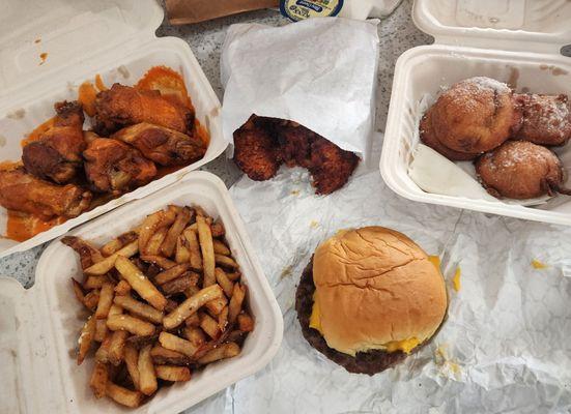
distance from the burger top bun at 376,290 to the truffle fries at 160,303 ... 16.3 cm.
distance from the french fry at 206,252 to the melted cheese slice at 386,347 ... 15.4 cm.
distance from the white paper wrapper at 304,78 to the beef patty at 320,344 ... 21.8 cm.
the french fry at 206,252 length estimate ... 5.2 cm.
the french fry at 206,252 width, estimated ... 1.0 cm.
breadth of the burger top bun at 376,290 ... 10.2 cm.
